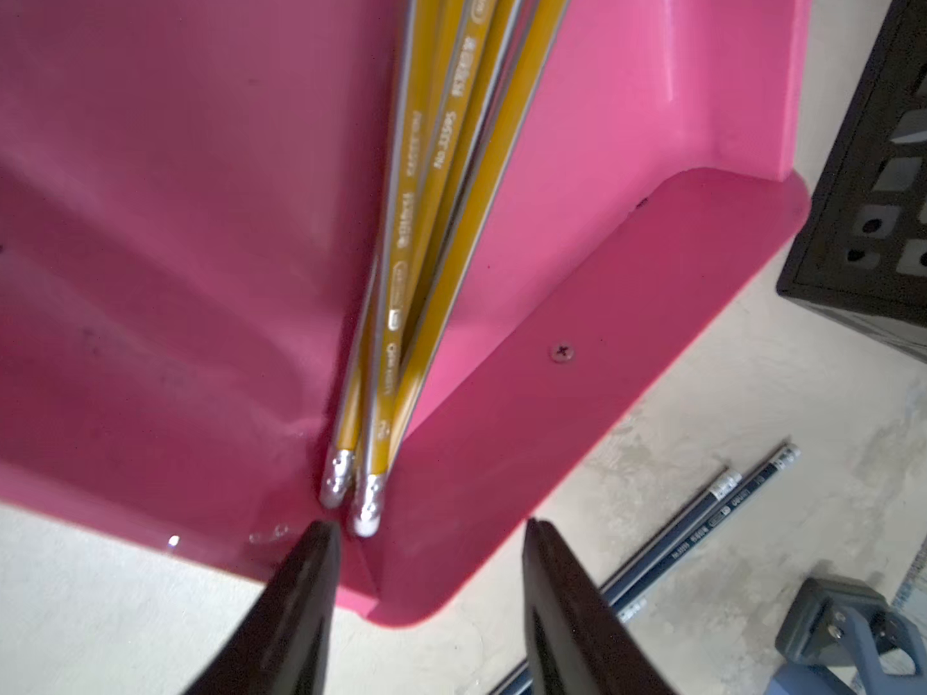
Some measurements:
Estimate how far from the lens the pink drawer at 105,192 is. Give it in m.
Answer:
0.093 meters
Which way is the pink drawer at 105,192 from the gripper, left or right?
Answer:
left
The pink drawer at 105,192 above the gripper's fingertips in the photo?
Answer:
yes
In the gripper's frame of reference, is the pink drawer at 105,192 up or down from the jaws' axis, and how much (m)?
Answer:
up: 0.066 meters
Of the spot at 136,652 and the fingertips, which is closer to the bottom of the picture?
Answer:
the spot at 136,652
